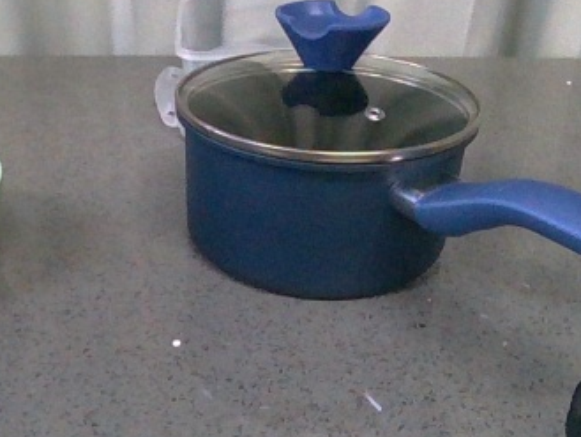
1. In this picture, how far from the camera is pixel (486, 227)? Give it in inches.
12.5 inches
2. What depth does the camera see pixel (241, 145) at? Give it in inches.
13.6 inches
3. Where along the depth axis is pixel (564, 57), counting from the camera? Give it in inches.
32.7 inches
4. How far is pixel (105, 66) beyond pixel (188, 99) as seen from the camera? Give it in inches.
13.1 inches
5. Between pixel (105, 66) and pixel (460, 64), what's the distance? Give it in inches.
14.8 inches
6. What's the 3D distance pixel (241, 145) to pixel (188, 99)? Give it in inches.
2.5 inches
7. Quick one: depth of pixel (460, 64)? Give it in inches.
30.7 inches
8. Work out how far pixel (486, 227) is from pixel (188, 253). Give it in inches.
7.1 inches
